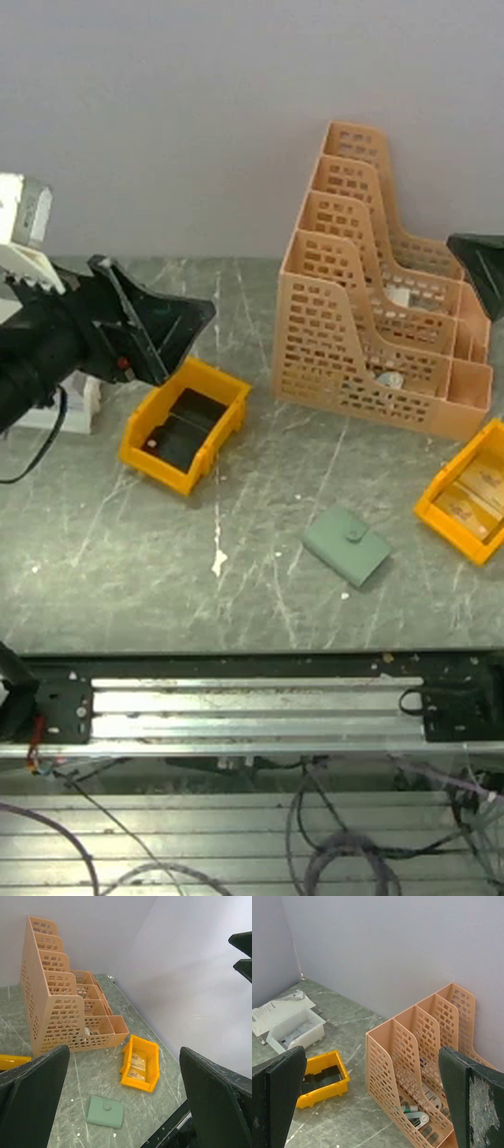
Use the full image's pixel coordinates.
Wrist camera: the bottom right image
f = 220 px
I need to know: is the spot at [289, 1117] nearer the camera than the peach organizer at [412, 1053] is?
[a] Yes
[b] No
a
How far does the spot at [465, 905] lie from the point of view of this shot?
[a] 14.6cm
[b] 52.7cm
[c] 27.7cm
b
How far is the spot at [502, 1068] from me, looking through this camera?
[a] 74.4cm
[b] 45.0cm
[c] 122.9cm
a
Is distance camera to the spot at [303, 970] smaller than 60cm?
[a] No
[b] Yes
a
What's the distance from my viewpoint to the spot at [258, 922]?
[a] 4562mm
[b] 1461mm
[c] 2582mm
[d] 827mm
d
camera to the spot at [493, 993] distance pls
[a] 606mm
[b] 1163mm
a
